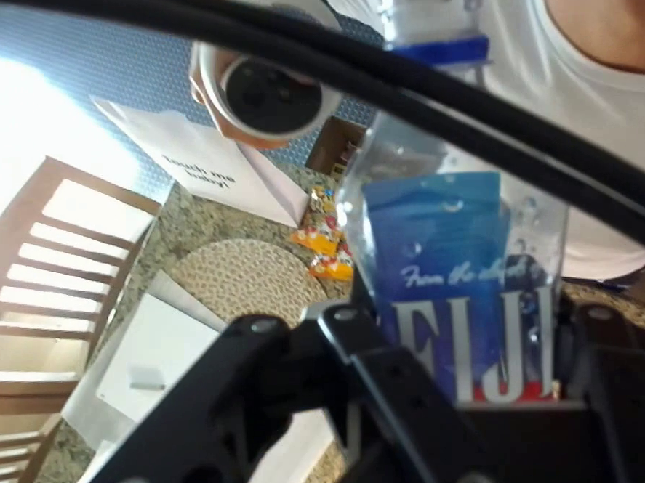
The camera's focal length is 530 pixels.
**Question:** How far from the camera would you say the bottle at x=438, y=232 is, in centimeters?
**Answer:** It's 13.5cm away.

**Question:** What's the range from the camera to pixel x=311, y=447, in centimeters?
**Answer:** That's 83.5cm.

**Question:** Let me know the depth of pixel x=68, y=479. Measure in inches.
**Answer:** Its depth is about 37.4in.

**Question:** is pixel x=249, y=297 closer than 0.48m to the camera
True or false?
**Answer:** False

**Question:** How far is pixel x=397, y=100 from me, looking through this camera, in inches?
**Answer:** Estimated at 4.5in.

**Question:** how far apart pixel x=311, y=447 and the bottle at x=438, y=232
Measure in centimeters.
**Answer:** Approximately 77.2cm.

